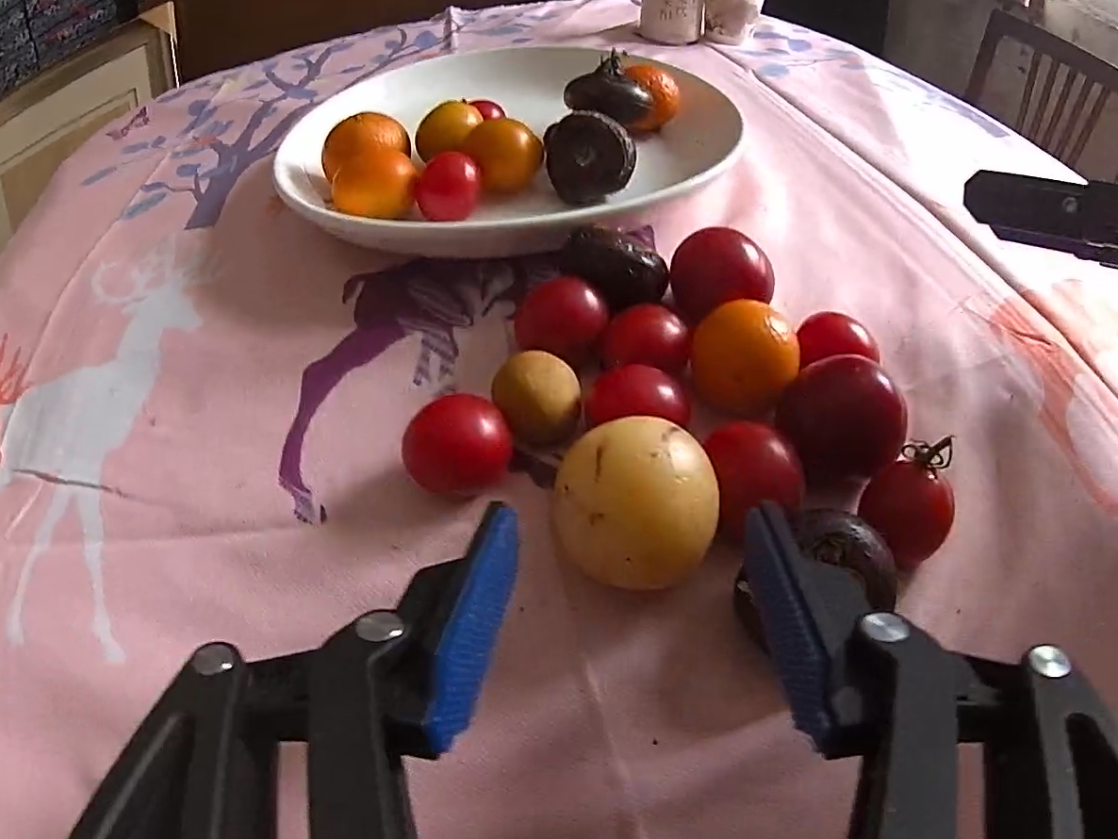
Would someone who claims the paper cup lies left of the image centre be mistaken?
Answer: Yes.
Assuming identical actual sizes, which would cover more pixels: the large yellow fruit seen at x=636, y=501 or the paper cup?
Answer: The large yellow fruit.
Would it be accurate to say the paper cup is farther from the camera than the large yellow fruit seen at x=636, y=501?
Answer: Yes.
